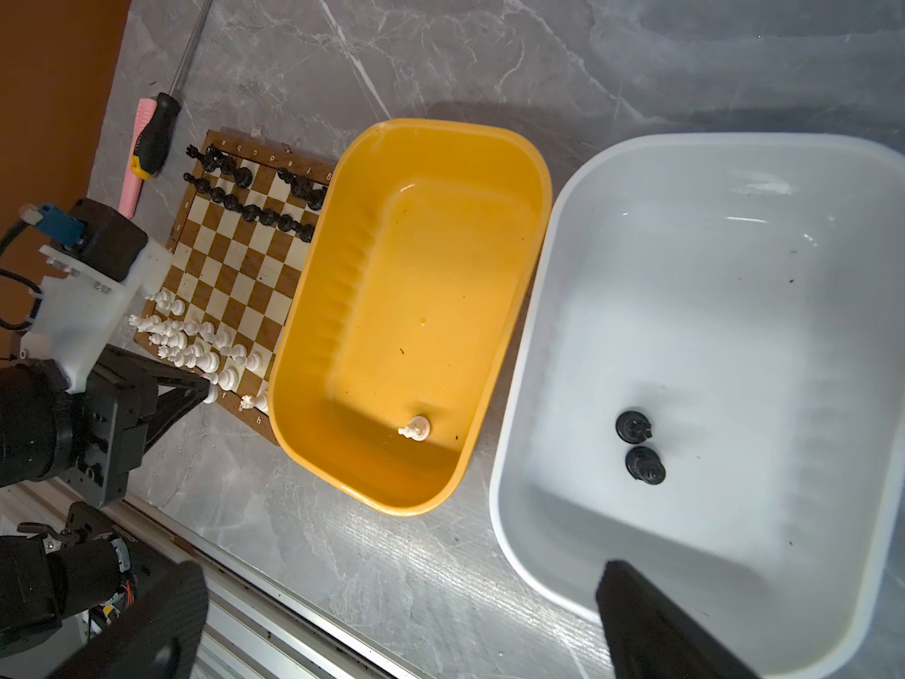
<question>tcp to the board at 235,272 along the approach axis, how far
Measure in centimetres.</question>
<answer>33.9 cm.</answer>
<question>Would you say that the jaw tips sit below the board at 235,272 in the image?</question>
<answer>Yes.</answer>
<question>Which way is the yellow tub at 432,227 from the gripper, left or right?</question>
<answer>Right.</answer>
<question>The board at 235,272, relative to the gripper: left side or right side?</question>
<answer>Left.</answer>
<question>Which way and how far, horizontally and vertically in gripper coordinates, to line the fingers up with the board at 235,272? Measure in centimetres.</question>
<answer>16.2 cm to the left; 3.3 cm down.</answer>
